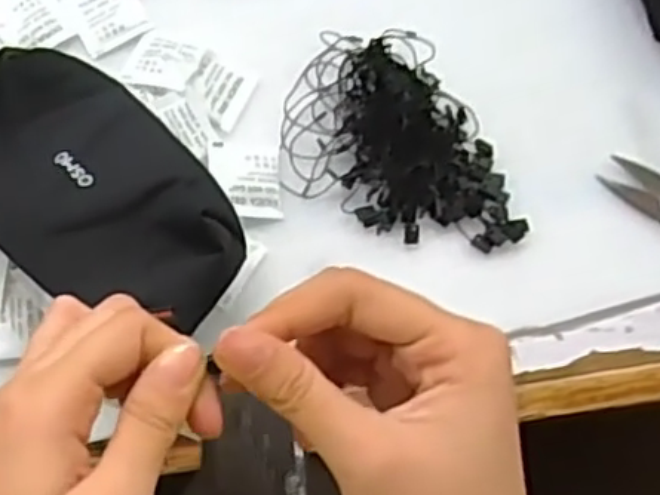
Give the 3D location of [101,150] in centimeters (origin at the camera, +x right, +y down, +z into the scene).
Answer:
(-10.9, -4.7, 38.7)

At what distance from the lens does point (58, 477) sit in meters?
0.219

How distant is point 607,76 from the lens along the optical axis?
1.663 ft

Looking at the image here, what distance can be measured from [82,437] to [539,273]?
0.937 feet

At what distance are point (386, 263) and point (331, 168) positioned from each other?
5.7 cm

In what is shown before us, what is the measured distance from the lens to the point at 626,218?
47.6 cm

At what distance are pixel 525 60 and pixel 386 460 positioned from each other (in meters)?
0.311

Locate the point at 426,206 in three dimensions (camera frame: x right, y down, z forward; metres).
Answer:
(0.044, -0.020, 0.451)

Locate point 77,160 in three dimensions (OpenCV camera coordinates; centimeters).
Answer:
(-11.9, -4.2, 38.0)

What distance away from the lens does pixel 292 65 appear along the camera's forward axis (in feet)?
1.549

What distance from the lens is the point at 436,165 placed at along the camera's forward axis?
450mm

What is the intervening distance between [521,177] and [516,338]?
0.277ft

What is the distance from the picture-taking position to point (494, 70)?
0.491m

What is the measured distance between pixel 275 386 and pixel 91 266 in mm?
139

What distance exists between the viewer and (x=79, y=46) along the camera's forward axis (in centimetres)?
45.3

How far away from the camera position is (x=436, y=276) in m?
0.453

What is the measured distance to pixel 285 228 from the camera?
443 mm
